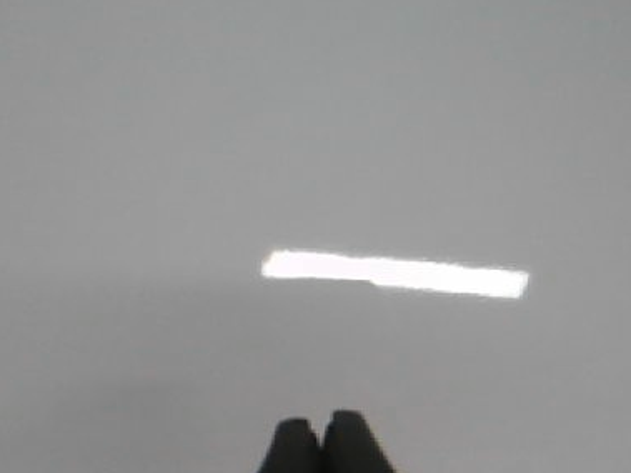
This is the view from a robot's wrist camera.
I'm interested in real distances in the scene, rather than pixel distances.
- measured distance the point at (205, 367) to the point at (528, 360): 0.10 metres
- distance camera to the point at (158, 222): 0.24 metres
- depth at the point at (205, 367): 0.24 metres
- distance between the point at (318, 187) and the point at (30, 144): 0.09 metres
- depth to the point at (47, 154): 0.25 metres
